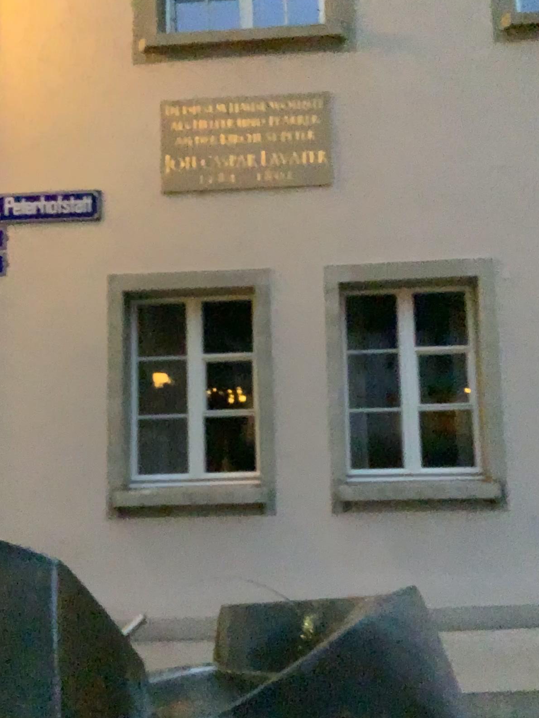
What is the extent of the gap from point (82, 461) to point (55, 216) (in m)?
1.68

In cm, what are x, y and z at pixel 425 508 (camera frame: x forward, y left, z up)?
(453, -98, -94)

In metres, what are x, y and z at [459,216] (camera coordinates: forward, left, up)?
(4.79, -1.25, 0.94)

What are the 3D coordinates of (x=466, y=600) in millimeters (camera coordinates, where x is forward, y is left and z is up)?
(4402, -1206, -1481)

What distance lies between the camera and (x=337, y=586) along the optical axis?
4.50 m

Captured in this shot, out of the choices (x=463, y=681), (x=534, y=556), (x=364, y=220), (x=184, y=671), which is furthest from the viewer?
(x=364, y=220)

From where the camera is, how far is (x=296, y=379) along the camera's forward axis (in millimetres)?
4699

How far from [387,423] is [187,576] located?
5.35 ft

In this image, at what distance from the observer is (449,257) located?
4722 mm

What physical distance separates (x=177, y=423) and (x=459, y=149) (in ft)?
8.72

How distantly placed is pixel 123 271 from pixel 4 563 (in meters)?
3.68

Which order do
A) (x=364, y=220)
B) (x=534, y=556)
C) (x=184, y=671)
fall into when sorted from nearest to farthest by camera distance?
(x=184, y=671) < (x=534, y=556) < (x=364, y=220)

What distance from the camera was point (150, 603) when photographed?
4531 millimetres

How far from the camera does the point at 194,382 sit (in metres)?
4.94

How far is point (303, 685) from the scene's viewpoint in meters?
1.51

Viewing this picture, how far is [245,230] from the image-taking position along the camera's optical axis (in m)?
4.89

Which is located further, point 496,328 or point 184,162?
point 184,162

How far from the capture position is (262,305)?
15.8 feet

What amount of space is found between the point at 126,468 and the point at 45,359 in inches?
35.6

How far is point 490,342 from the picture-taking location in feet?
15.2

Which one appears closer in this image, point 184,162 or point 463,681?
point 463,681

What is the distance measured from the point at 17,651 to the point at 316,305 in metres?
3.67

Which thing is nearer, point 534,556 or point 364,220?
point 534,556
